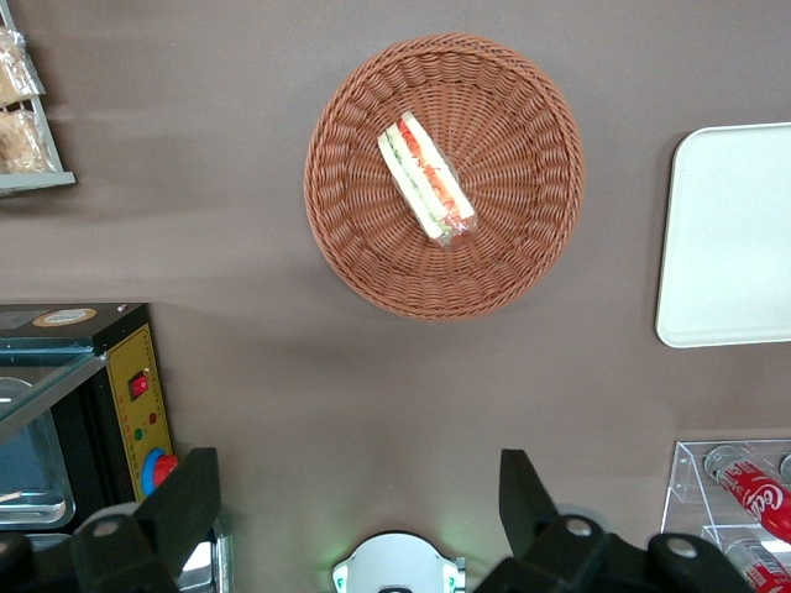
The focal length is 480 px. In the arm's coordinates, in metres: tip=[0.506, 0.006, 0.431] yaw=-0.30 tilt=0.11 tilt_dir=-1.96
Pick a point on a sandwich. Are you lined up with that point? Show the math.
Sandwich: pixel (428, 179)
Spot straight below the gripper: (389, 250)
Offset right in the picture ≈ 0.041 m
Offset up in the picture ≈ 0.083 m
Picture right, in the arm's axes = (cos(yaw), sin(yaw)) = (cos(-0.30), sin(-0.30)) = (0.955, -0.296)
Picture up, in the arm's axes = (-sin(yaw), cos(yaw)) = (0.296, 0.955)
Move = offset right × picture right + offset up × picture up = 0.041 × (0.955, -0.296) + 0.083 × (0.296, 0.955) = (0.064, 0.067) m
New position = tip + move = (0.506, 0.006) + (0.064, 0.067) = (0.570, 0.073) m
Length of the move = √(0.064² + 0.067²) = 0.093 m
Lined up (within 0.02 m)? 0.093 ≥ 0.02, so no
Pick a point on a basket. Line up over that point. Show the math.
Basket: pixel (357, 272)
Spot straight below the gripper: (389, 250)
Offset right in the picture ≈ -0.035 m
Offset up in the picture ≈ -0.019 m
Picture right, in the arm's axes = (cos(yaw), sin(yaw)) = (cos(-0.30), sin(-0.30)) = (0.955, -0.296)
Picture up, in the arm's axes = (-sin(yaw), cos(yaw)) = (0.296, 0.955)
Move = offset right × picture right + offset up × picture up = -0.035 × (0.955, -0.296) + (-0.019) × (0.296, 0.955) = (-0.039, -0.008) m
New position = tip + move = (0.506, 0.006) + (-0.039, -0.008) = (0.467, -0.002) m
Length of the move = √((-0.039)² + (-0.008)²) = 0.040 m
Lined up to begin with (within 0.02 m)? 0.040 ≥ 0.02, so no
